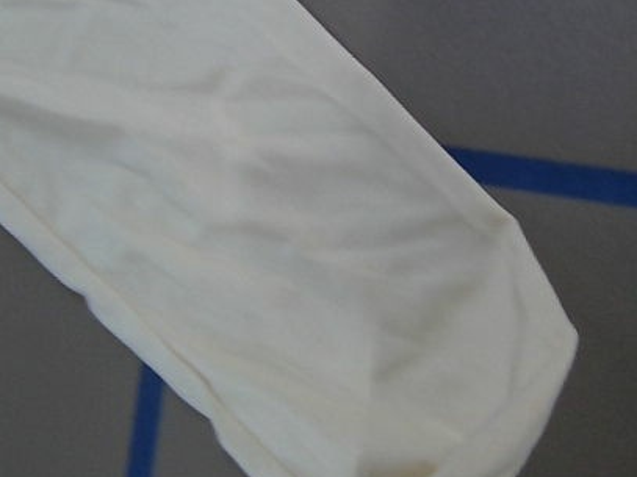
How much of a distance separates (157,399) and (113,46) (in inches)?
4.80

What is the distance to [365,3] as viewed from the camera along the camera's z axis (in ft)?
0.728

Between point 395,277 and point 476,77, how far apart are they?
0.214 feet

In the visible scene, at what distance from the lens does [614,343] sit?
0.679ft

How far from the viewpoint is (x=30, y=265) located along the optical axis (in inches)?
10.21

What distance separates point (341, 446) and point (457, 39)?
129 millimetres

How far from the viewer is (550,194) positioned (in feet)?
0.689

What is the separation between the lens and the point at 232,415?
0.787 feet

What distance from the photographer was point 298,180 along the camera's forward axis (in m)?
0.230

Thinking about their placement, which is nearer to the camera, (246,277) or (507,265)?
(507,265)

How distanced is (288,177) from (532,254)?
7.8 centimetres

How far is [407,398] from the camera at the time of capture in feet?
0.730

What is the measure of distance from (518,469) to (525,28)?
12.9cm

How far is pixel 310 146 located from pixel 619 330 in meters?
0.105

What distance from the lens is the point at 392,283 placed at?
0.732 ft

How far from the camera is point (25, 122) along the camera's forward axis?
10.15 inches

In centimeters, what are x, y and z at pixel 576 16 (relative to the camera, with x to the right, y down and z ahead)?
(7.4, -6.4, 20.6)

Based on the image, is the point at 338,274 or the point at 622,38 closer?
the point at 622,38

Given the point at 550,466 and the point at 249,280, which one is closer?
the point at 550,466

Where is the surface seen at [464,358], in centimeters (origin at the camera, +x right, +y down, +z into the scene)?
(4.3, 3.6, 21.8)

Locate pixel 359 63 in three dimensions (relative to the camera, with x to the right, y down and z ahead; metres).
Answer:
(0.013, -0.055, 0.223)
